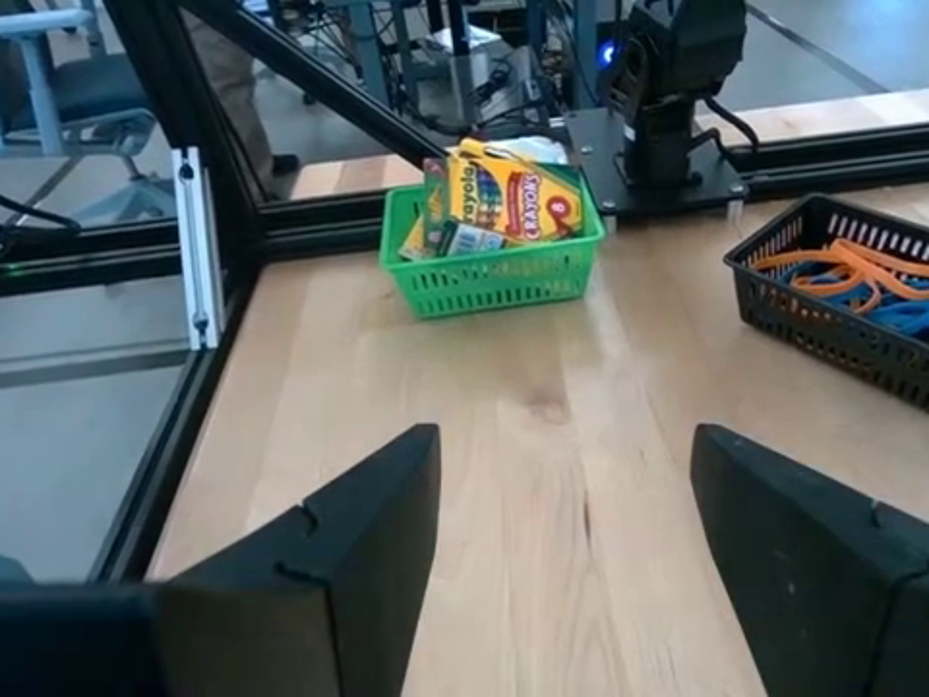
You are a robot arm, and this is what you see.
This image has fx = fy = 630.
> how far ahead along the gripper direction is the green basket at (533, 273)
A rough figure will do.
33 cm
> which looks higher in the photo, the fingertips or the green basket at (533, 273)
The green basket at (533, 273)
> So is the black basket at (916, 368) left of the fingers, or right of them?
Right
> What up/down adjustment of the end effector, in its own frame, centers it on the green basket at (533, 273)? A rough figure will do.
5 cm down
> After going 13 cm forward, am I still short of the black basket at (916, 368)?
Yes
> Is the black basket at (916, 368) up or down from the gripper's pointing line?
Down
